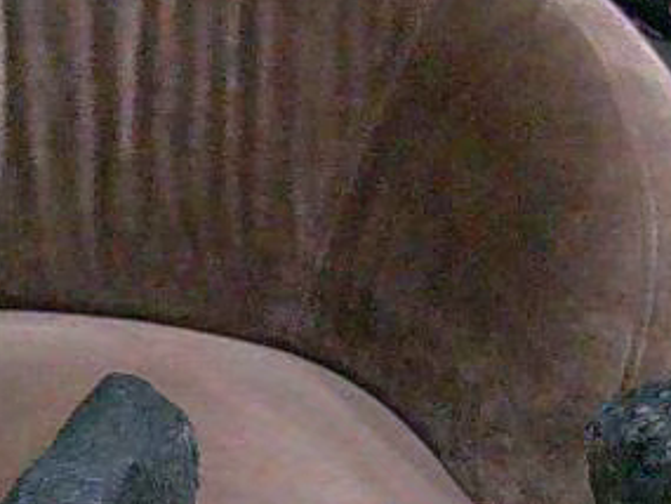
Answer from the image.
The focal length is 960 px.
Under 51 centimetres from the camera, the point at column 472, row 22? Nope
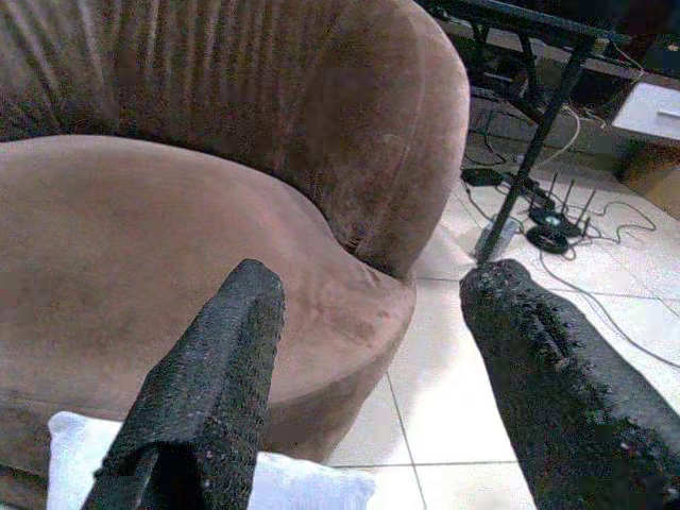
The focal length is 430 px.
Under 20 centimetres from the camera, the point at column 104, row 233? Nope
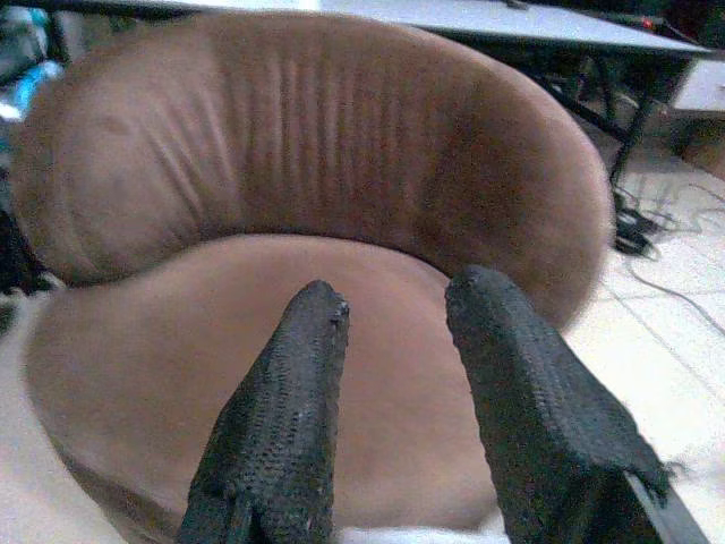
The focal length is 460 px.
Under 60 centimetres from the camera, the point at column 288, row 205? Nope
